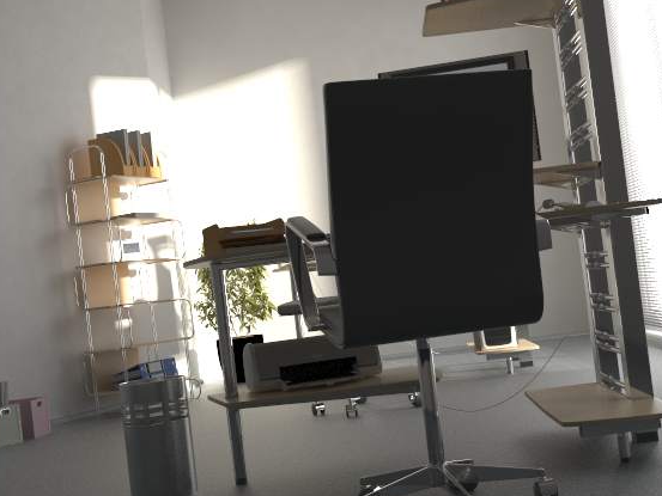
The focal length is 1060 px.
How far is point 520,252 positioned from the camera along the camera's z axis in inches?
97.5

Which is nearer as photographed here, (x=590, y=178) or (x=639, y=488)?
(x=639, y=488)

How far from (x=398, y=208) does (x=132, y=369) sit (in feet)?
14.1

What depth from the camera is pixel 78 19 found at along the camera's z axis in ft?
22.1

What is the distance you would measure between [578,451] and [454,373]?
9.61 feet

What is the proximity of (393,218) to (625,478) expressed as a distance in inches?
39.2

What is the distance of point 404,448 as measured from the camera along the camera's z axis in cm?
372

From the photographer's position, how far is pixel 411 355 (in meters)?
7.90

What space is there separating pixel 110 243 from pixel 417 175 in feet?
13.3

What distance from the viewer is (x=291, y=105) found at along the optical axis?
803 centimetres

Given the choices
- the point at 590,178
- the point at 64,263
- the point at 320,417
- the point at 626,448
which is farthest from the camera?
the point at 64,263

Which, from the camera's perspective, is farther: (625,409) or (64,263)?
(64,263)

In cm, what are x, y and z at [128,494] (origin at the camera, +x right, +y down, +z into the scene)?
(-66, 81, 354)

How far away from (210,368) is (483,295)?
5.74 meters

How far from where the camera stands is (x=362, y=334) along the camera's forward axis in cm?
241

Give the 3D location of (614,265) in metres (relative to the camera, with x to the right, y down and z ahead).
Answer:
(0.88, 0.06, 3.25)

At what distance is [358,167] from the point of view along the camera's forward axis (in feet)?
7.79

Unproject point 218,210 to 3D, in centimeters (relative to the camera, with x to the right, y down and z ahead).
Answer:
(-84, -28, 803)

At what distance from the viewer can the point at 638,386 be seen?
128 inches

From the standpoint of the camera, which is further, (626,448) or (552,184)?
(552,184)

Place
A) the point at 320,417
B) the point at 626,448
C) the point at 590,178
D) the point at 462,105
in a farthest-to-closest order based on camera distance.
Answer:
the point at 320,417 > the point at 590,178 > the point at 626,448 > the point at 462,105

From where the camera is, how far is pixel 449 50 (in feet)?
26.2

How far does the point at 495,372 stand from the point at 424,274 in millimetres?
3636
